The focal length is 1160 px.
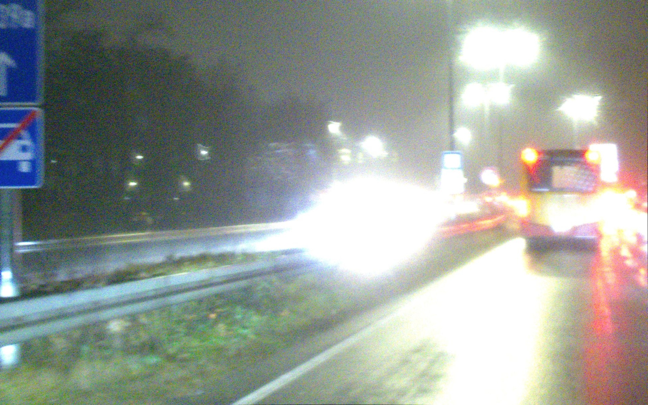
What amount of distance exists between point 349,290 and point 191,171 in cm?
919

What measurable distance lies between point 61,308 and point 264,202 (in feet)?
177

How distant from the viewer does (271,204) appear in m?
62.8

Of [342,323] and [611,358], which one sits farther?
[342,323]

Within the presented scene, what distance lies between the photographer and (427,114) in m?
37.3

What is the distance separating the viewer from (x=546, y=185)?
35.1m

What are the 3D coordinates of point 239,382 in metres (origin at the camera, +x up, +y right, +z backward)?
(-1.48, -0.66, -9.34)

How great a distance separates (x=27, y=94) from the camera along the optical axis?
28.2 ft

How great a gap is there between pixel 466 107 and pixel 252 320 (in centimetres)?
2511

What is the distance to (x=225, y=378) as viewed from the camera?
967cm

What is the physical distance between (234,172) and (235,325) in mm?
49482

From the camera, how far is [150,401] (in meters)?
8.39

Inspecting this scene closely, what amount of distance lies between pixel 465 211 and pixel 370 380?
27967 millimetres

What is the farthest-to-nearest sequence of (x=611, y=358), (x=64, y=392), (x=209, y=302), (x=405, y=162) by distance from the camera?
(x=405, y=162)
(x=209, y=302)
(x=611, y=358)
(x=64, y=392)

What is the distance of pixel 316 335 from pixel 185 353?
2223 mm

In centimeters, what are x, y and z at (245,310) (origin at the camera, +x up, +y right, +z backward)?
(-125, -86, -1300)

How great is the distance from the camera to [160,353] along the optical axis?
10627mm

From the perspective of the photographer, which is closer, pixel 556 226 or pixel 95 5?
pixel 95 5

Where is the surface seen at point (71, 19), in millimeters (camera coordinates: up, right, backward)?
(1337, -1882, -8708)

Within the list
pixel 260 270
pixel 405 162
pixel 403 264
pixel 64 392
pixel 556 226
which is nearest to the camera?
pixel 64 392

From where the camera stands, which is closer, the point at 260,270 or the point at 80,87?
the point at 80,87

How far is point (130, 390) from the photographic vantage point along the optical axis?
8.89 m

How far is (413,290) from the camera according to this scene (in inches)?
741
